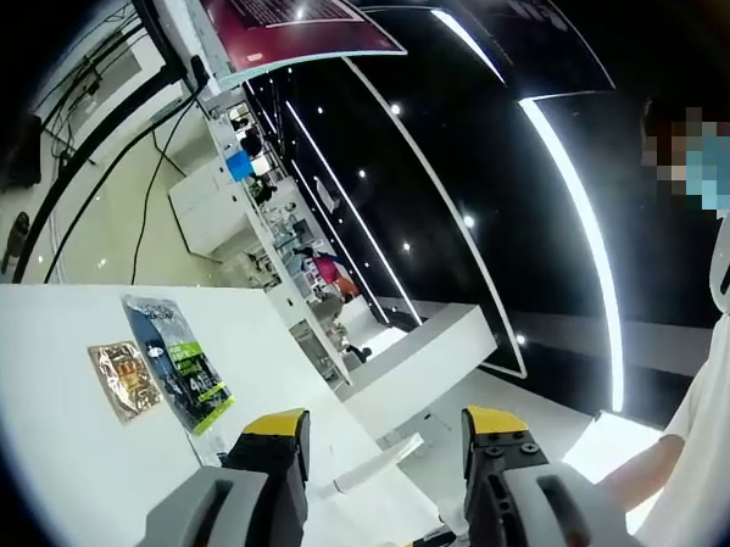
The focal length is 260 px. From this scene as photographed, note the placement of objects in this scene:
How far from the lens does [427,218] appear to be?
3.296m

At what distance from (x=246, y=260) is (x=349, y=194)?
2.219 meters

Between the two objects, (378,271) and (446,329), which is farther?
(378,271)

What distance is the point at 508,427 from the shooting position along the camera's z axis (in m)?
0.072

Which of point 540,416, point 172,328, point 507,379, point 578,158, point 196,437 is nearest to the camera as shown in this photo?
point 196,437

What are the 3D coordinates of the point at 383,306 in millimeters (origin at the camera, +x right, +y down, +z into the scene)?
(335, 604, 4692)

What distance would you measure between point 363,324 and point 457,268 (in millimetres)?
2130

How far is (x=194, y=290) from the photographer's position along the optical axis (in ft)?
1.198

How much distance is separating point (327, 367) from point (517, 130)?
3379 millimetres

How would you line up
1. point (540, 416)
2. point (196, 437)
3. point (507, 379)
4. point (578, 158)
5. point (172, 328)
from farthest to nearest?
1. point (507, 379)
2. point (540, 416)
3. point (578, 158)
4. point (172, 328)
5. point (196, 437)

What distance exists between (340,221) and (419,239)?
1844 mm

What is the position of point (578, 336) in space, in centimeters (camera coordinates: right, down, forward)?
(210.6, 58.5, 184.1)

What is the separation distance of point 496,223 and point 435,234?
107.0 centimetres

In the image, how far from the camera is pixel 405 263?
13.938 feet

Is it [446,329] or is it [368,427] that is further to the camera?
[446,329]

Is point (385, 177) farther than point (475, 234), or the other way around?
point (385, 177)

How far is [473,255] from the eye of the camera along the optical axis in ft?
9.232

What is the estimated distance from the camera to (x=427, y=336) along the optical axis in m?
2.975

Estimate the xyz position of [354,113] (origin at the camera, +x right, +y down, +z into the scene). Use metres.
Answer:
(-0.207, -2.444, 3.385)

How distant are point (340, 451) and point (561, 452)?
2.613 m

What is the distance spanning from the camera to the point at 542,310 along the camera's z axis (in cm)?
218.3

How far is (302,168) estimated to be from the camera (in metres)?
4.796

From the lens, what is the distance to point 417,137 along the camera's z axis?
2.591 m
